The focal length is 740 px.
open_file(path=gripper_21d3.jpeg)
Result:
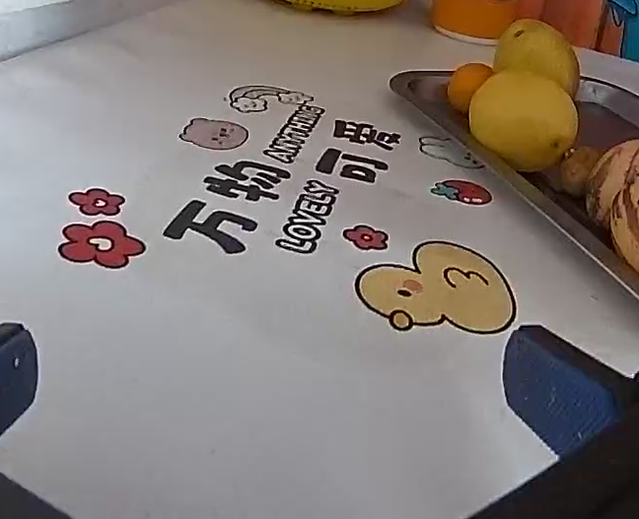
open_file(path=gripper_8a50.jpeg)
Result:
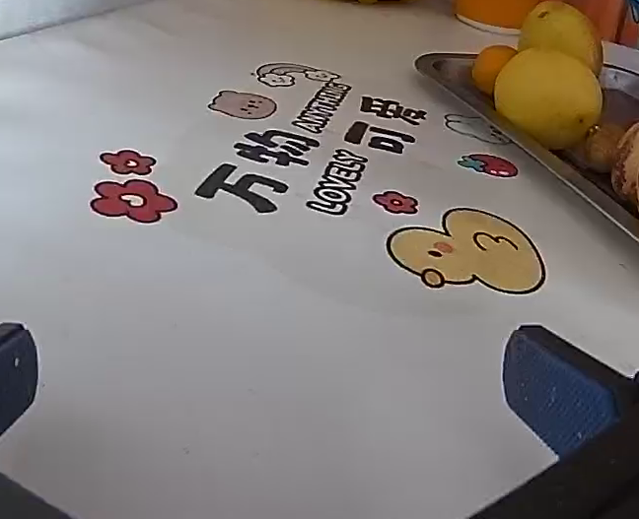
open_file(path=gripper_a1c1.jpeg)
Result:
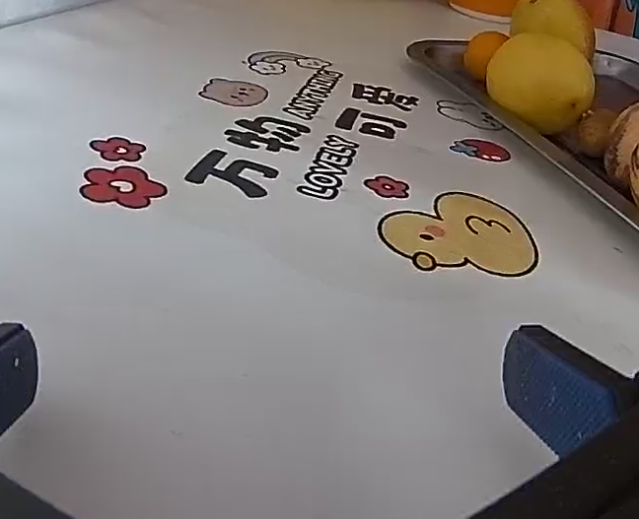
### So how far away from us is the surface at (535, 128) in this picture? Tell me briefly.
Maybe 36.8 centimetres.

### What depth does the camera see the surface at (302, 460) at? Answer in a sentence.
I'd estimate 16.3 centimetres.

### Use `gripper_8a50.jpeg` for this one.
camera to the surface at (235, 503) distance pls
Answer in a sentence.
Its depth is about 15.3 centimetres.

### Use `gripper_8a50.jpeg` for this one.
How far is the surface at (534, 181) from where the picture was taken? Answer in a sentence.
The surface at (534, 181) sits about 33.9 centimetres away.

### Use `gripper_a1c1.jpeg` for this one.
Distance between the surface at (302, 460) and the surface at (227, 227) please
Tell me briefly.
Around 10.3 centimetres, point to point.

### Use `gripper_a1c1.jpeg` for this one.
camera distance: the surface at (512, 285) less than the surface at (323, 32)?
yes

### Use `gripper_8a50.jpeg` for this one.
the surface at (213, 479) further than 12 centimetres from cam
yes

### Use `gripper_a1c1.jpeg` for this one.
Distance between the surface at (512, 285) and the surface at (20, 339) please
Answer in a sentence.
My estimate is 16.5 centimetres.

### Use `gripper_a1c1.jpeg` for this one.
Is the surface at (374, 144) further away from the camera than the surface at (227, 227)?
yes

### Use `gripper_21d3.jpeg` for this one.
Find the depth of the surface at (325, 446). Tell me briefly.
Somewhere near 19.3 centimetres.

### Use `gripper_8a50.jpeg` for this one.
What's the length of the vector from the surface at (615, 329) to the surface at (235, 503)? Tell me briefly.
14.9 centimetres or so.

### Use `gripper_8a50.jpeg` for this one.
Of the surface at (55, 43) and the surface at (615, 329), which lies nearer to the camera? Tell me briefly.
the surface at (615, 329)

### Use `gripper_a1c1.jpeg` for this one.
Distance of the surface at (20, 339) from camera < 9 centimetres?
no

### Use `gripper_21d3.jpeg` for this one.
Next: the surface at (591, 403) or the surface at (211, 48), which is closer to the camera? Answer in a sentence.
The surface at (591, 403) is nearer.

